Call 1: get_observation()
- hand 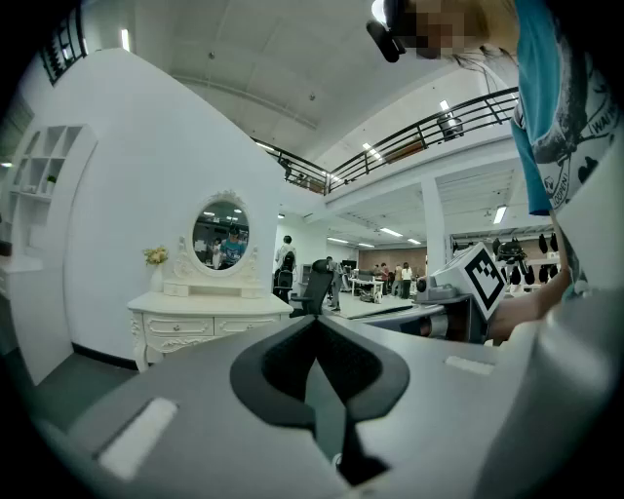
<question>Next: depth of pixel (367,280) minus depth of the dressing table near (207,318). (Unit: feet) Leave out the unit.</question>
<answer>16.7</answer>
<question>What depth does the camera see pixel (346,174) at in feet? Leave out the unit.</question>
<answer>11.3</answer>
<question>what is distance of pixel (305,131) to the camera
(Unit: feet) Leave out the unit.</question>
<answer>13.9</answer>
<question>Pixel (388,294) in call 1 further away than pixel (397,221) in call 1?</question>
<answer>Yep</answer>
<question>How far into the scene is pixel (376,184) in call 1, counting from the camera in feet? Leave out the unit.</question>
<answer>8.3</answer>
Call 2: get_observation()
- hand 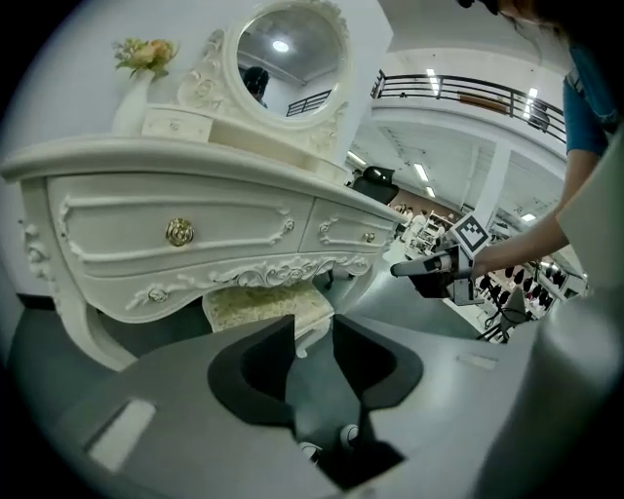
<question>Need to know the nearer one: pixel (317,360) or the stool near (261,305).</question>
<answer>stool near (261,305)</answer>
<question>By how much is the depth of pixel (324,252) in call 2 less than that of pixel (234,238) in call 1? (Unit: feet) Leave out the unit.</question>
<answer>2.6</answer>
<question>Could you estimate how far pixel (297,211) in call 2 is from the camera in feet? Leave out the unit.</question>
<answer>0.8</answer>
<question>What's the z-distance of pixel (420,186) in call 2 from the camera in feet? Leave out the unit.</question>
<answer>15.4</answer>
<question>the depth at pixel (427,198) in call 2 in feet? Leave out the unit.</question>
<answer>16.2</answer>
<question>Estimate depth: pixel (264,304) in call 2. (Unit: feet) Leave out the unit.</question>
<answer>1.2</answer>
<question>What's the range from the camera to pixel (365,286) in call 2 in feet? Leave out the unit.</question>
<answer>2.2</answer>
